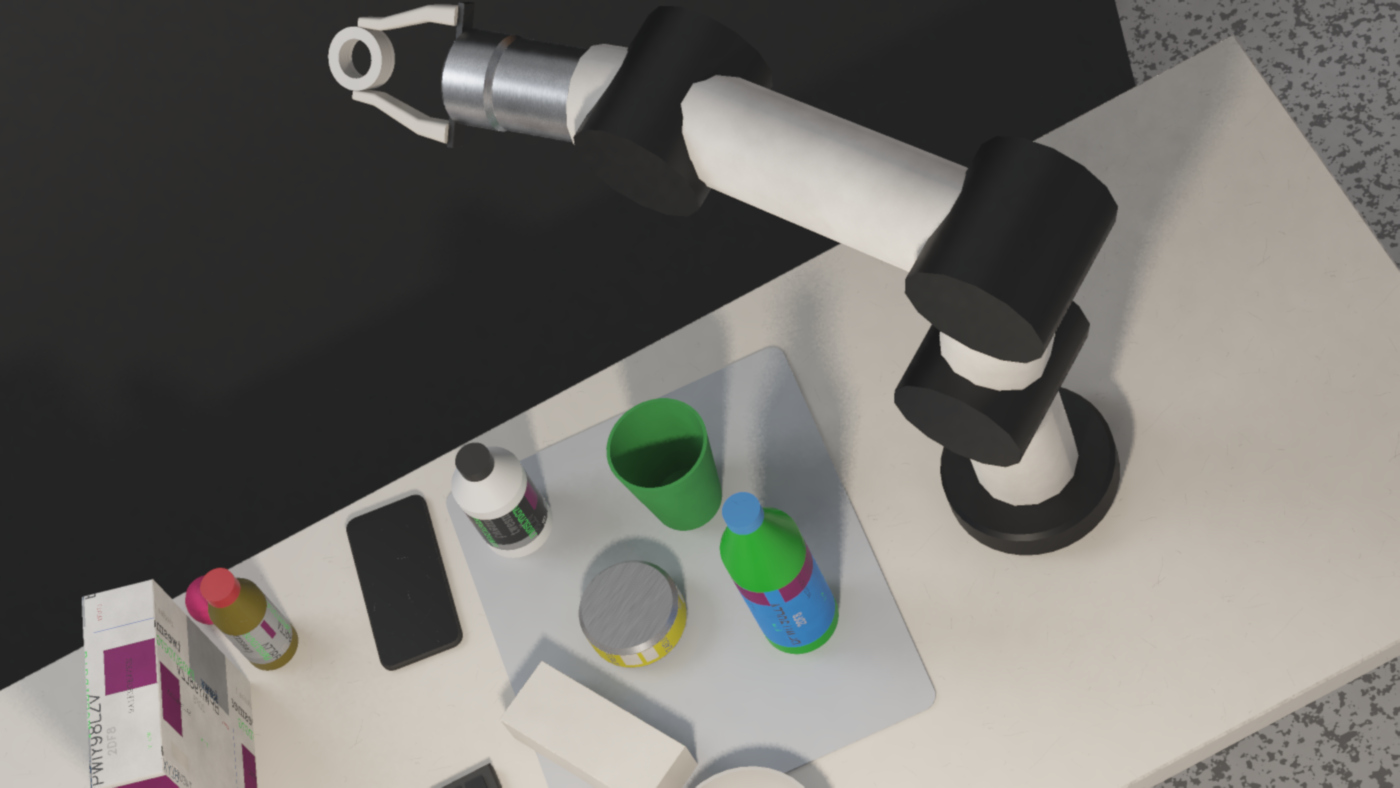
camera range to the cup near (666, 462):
2.66 m
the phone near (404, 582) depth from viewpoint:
2.68 m
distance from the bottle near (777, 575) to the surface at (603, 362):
0.96 m
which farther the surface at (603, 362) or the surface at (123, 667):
The surface at (603, 362)
